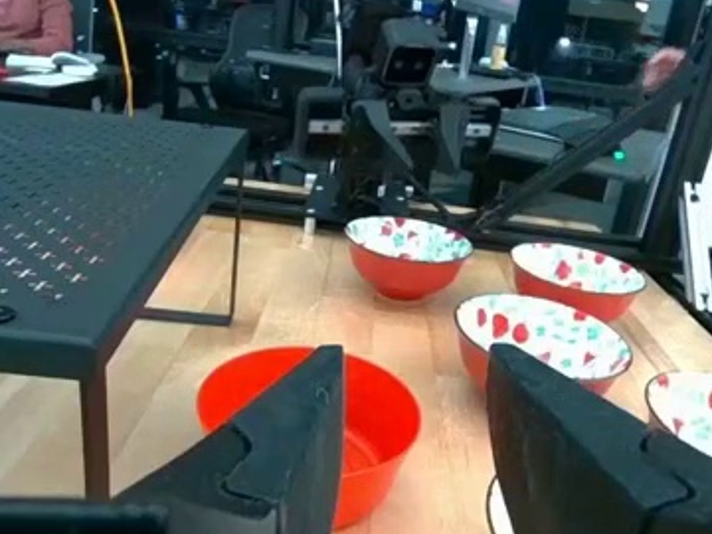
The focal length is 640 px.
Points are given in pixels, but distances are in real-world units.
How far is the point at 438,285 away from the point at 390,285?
The point at 438,285 and the point at 390,285 are 4.4 cm apart.
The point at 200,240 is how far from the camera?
The camera's distance to the point at 200,240 comes out to 67.2 cm.
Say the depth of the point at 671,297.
The z-distance from the camera to the point at 671,297 is 68.8 cm.
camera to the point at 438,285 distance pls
From the viewpoint of this photo, the point at 438,285 is 58.2 cm away.
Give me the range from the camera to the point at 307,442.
From the lens, the point at 307,442 is about 7.2 cm away.
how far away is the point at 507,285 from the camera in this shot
The camera's distance to the point at 507,285 comes out to 66.0 cm.
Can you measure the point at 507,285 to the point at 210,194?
Taking depth into account, the point at 507,285 and the point at 210,194 are 41.1 cm apart.
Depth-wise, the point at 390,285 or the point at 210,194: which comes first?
Of the point at 390,285 and the point at 210,194, the shallower in depth is the point at 210,194.
